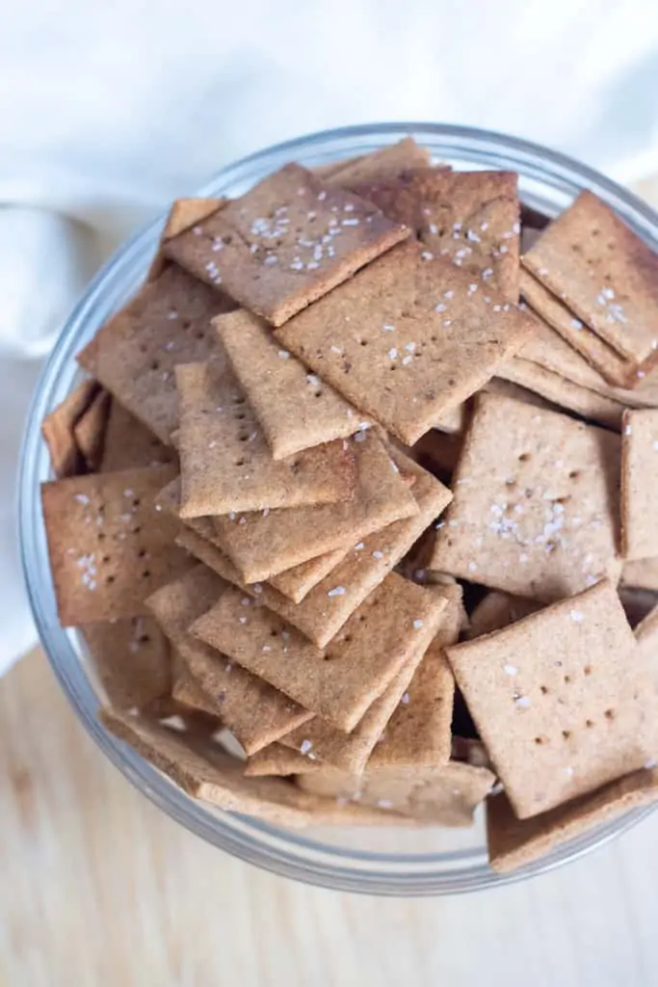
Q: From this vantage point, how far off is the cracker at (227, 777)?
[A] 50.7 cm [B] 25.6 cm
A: [B]
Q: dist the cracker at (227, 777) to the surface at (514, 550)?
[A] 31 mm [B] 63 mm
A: [B]
